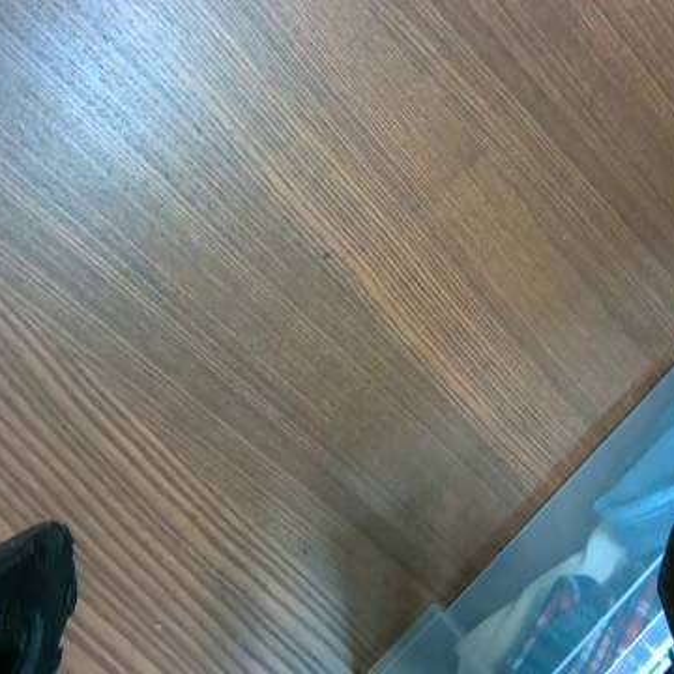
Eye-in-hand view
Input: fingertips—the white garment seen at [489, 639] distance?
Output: approximately 24.7 centimetres
